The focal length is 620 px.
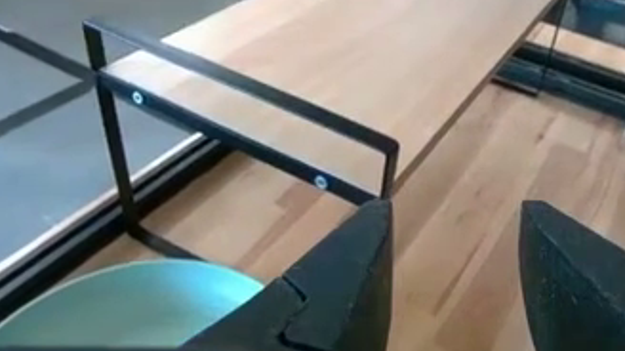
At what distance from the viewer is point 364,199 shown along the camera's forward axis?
0.316 meters

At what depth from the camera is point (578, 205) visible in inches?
20.94

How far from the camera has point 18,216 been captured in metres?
1.744

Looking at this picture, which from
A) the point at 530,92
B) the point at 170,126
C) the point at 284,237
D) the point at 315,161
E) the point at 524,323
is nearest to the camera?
the point at 315,161

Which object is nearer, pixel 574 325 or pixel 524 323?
pixel 574 325

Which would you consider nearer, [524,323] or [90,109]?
[524,323]

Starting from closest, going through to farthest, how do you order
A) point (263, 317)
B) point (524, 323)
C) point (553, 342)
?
point (263, 317) < point (553, 342) < point (524, 323)

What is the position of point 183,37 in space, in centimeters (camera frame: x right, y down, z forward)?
(-8.6, -9.5, 43.2)

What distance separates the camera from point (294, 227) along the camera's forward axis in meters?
0.504

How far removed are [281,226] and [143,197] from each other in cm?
10.6

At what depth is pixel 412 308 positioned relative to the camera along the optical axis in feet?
1.452

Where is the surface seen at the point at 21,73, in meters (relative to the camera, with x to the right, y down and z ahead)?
(-1.011, -0.367, 2.322)

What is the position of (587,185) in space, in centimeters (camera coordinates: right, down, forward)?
(26.0, 1.1, 55.5)

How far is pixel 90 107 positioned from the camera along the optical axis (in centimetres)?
215.7

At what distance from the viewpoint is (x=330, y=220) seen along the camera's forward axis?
511 mm

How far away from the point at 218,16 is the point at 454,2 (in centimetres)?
19.6

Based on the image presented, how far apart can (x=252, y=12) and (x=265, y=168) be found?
14.8cm

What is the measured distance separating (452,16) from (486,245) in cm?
18.8

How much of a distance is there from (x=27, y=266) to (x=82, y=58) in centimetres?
212.3

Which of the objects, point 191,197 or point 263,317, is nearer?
point 263,317

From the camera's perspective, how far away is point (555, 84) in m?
0.679

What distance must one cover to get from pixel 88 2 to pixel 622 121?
261.7 centimetres

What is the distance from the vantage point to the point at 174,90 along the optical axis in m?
0.378
